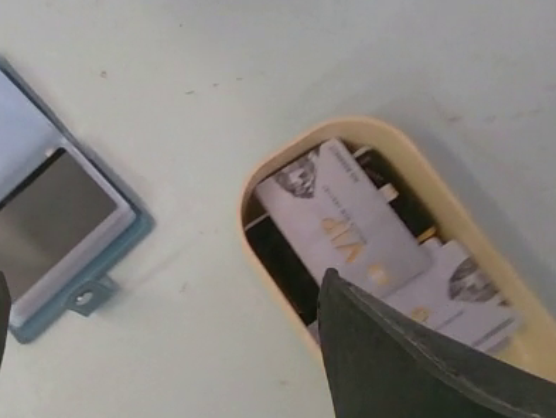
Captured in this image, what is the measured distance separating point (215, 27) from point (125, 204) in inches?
5.10

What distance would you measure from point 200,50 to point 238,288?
5.93 inches

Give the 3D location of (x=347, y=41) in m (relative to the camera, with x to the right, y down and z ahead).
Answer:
(0.040, -0.102, 0.387)

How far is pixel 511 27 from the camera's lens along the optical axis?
39.4 cm

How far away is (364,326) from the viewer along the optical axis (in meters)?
0.120

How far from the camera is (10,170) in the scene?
34.6 centimetres

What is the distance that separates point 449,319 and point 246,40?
0.658 ft

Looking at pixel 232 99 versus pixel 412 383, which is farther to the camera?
pixel 232 99

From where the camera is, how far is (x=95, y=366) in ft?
1.092

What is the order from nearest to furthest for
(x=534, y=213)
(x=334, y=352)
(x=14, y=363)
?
(x=334, y=352)
(x=14, y=363)
(x=534, y=213)

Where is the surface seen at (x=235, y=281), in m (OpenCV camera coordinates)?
(-0.025, 0.041, 0.349)

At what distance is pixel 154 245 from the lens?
35.1 cm

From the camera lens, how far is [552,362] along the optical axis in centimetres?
31.5

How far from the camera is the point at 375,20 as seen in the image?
39.1cm

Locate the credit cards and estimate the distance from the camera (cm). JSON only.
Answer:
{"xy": [355, 234], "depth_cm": 33.3}

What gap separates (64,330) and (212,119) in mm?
153

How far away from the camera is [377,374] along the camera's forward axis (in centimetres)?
11.2
